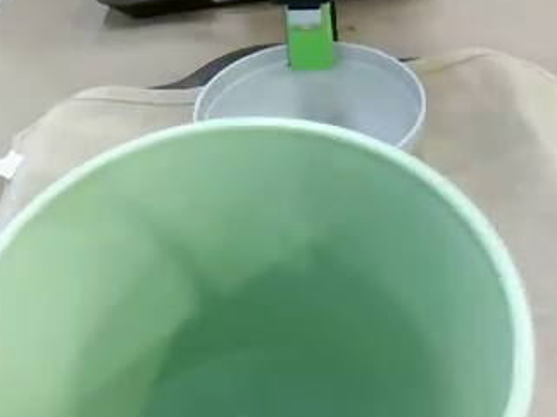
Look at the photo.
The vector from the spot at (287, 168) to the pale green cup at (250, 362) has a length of 56 mm.
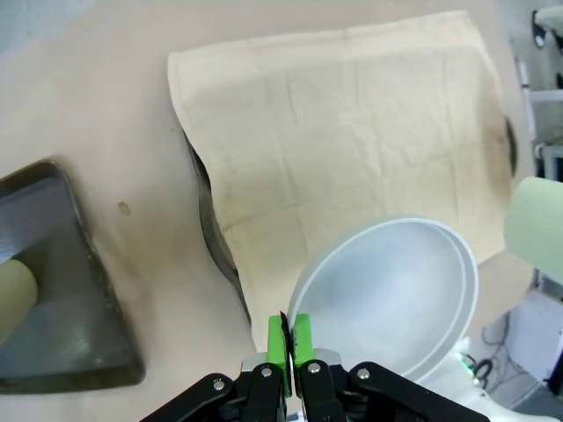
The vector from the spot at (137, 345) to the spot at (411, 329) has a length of 327 mm.
